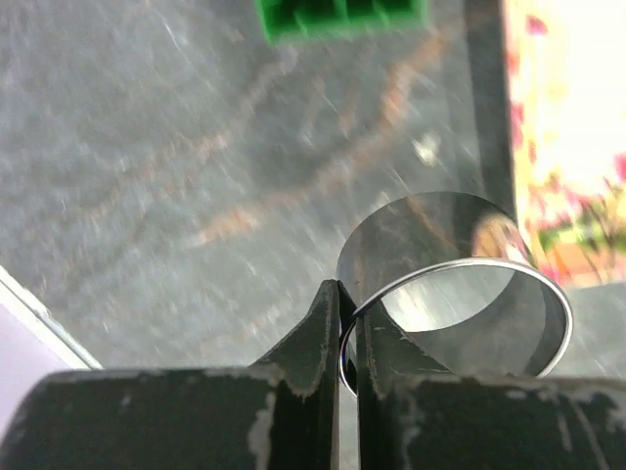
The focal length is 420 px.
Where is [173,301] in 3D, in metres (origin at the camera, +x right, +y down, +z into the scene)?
(-0.064, 0.030, 0.202)

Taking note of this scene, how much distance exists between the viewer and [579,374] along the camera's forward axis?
0.213 meters

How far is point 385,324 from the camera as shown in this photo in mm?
101

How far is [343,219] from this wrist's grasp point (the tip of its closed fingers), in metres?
0.031

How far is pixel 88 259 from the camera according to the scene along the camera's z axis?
0.624 feet

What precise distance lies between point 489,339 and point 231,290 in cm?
11.2

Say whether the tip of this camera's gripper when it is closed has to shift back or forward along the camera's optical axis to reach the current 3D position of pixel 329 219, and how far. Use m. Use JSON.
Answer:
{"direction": "forward", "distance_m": 0.019}

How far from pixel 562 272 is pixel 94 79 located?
0.589ft

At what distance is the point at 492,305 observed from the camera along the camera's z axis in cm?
16.5

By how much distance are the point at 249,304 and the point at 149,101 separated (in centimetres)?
9.6

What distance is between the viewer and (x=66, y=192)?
0.170 m

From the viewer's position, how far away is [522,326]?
0.468 feet

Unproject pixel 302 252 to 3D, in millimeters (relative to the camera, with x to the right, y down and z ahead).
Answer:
(-4, 7, 178)

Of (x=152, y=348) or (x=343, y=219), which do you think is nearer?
(x=343, y=219)

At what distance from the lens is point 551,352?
5.05 inches

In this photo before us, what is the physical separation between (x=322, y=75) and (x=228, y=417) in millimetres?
122

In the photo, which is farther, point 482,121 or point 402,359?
point 482,121

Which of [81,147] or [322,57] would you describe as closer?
[322,57]

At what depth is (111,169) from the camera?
0.162m

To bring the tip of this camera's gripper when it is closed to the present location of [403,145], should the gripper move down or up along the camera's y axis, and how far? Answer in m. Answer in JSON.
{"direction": "up", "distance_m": 0.050}

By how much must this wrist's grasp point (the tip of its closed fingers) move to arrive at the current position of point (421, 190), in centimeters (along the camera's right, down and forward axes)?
(2.8, -3.6, 0.7)

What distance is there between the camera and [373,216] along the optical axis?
0.443 feet

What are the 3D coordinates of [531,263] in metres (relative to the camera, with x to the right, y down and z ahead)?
(0.062, 0.008, 0.113)

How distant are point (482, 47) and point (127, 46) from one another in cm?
10.9

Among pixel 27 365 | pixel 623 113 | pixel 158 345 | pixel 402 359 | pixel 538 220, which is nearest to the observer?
pixel 402 359

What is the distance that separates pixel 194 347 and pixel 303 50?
156mm

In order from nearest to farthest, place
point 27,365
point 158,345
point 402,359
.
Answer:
1. point 402,359
2. point 158,345
3. point 27,365
